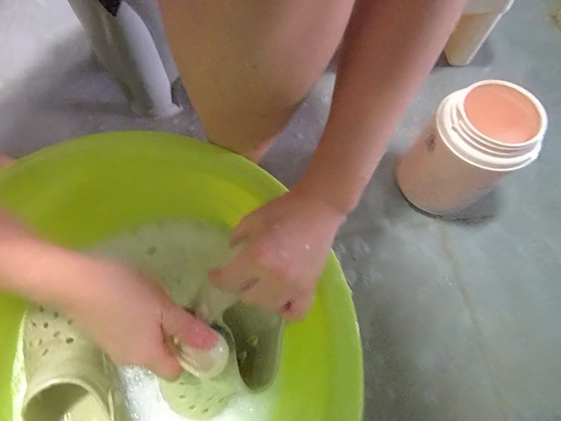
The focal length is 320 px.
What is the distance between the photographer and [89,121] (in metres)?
0.617

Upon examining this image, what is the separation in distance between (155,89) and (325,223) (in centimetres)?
43.4

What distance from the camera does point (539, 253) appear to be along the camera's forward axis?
502 millimetres

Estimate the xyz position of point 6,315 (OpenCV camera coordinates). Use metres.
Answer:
(-0.370, 0.140, 0.423)

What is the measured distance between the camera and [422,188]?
47.9cm

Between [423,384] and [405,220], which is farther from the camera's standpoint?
[405,220]

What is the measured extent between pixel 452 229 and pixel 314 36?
1.438ft

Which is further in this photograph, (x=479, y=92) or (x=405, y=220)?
(x=405, y=220)

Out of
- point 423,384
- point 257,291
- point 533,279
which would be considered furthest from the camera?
point 533,279

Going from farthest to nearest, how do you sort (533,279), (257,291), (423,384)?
(533,279)
(423,384)
(257,291)

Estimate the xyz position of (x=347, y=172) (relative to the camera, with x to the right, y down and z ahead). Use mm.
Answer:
(59, -34, 280)

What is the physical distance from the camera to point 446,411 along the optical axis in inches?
16.69

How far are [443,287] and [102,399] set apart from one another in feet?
1.562

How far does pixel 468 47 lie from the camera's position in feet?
2.057

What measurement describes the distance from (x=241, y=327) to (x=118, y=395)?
0.172 metres

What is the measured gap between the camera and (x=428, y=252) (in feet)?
1.663

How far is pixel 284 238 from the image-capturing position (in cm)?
26.3

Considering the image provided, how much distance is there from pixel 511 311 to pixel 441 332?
4.17 inches

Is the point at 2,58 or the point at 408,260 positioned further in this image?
the point at 2,58

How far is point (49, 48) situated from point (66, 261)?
0.695 m

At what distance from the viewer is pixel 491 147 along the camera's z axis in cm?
36.2

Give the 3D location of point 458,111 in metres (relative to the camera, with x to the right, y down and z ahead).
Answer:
(0.214, -0.120, 0.381)

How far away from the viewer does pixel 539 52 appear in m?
0.710
